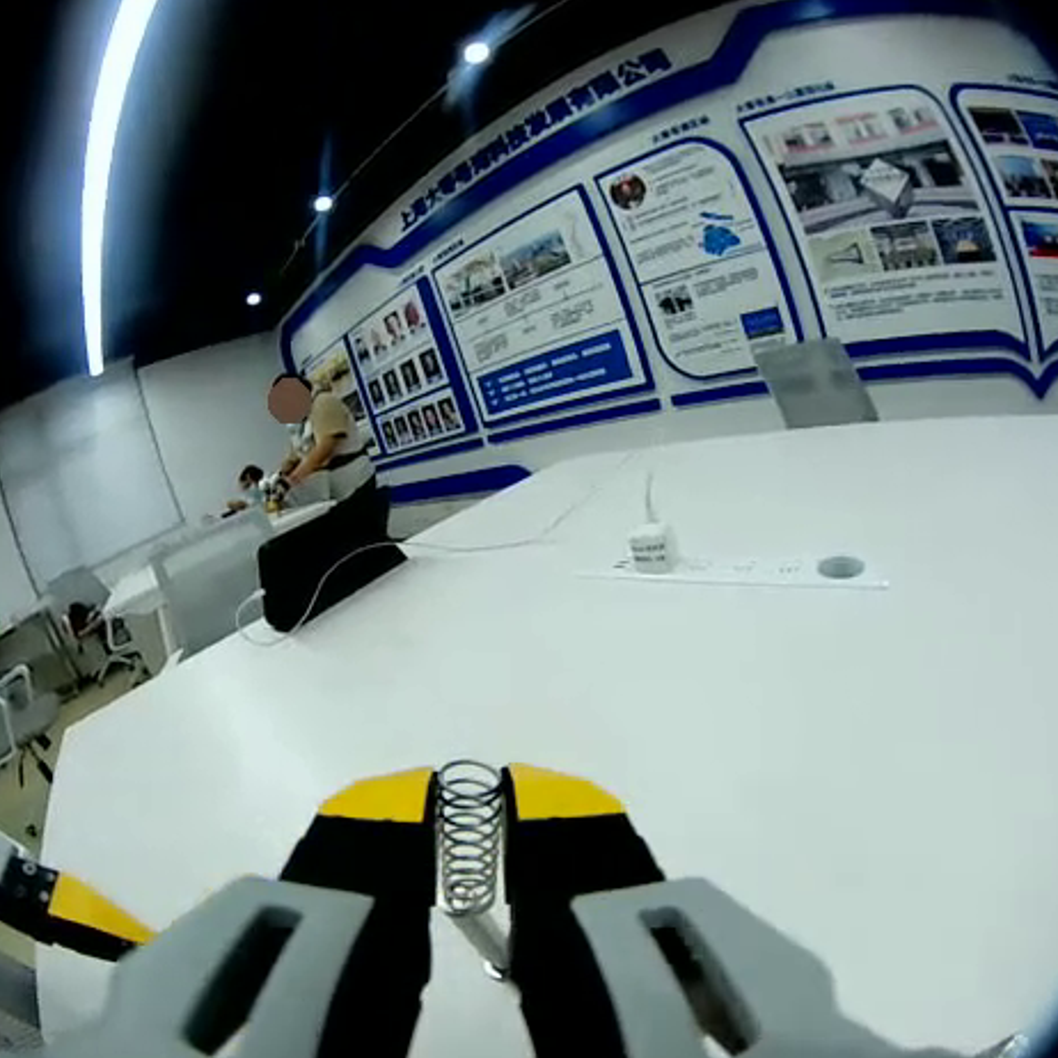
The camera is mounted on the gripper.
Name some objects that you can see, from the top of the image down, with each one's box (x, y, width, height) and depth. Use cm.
- gray chair: [756, 339, 121, 89], 102.7 cm
- white power adapter: [630, 472, 48, 103], 40.2 cm
- gray chair: [151, 511, 122, 146], 142.0 cm
- white power strip: [579, 556, 310, 35], 36.0 cm
- gray chair: [48, 568, 101, 114], 268.8 cm
- white office chair: [60, 609, 91, 76], 268.8 cm

